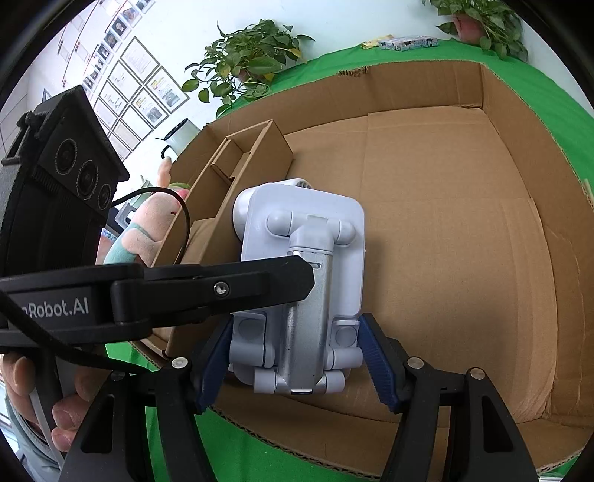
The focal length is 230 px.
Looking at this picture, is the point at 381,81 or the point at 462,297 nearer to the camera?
the point at 462,297

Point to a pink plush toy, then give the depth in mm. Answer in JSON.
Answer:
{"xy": [149, 230], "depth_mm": 202}

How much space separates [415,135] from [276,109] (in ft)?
0.620

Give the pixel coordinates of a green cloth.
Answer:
[550, 82]

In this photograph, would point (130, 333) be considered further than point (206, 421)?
No

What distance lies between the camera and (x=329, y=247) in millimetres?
105

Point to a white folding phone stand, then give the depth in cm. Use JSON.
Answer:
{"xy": [346, 272], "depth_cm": 11.5}

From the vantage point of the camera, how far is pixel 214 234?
0.572 ft

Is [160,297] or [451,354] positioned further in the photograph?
[451,354]

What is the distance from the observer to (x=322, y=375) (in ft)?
0.338

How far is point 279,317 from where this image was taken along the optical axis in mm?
105

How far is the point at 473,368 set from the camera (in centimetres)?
6.2

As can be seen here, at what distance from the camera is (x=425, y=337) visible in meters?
0.115

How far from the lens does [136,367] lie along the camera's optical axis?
68 millimetres

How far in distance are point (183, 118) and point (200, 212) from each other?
4.738 feet

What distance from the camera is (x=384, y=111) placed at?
0.783ft

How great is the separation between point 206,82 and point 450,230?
140.3 centimetres

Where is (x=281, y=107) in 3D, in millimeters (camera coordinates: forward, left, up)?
(265, 20, 207)

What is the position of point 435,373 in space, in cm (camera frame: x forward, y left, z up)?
(6.8, -5.5, -4.6)
